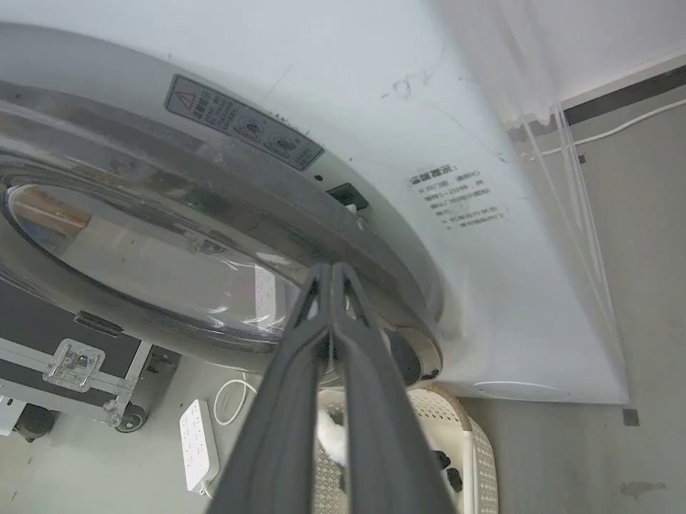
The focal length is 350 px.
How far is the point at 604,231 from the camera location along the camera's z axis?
587 millimetres

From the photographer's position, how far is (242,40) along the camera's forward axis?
4.65 inches

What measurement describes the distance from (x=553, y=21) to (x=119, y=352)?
1304 mm

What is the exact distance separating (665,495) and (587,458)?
81mm

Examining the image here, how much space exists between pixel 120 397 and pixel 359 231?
1.189 metres

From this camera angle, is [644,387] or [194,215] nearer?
[194,215]

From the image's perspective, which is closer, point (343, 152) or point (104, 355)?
point (343, 152)

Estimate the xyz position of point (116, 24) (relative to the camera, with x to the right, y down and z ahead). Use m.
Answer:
(-0.082, -0.084, 0.118)

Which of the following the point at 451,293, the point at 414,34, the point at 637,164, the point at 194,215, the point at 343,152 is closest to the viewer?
the point at 414,34

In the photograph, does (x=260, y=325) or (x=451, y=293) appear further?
(x=260, y=325)

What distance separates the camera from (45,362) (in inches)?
33.66

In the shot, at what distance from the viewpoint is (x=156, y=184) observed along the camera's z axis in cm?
12.0

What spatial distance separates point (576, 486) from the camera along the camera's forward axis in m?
0.446

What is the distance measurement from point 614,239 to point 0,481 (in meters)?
2.913

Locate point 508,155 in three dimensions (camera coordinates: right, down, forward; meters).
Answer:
(0.064, -0.040, 0.139)

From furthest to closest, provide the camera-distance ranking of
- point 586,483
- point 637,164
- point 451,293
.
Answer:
point 637,164
point 586,483
point 451,293

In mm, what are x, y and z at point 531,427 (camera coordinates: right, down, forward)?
(267, 242, 509)

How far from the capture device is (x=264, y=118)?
140 millimetres

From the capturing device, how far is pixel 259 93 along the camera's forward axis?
0.439 ft

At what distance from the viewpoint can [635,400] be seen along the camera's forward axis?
1.494ft

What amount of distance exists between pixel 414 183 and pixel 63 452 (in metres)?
2.024

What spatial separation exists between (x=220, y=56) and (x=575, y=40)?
66.4cm

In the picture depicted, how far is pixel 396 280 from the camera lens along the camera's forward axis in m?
0.167
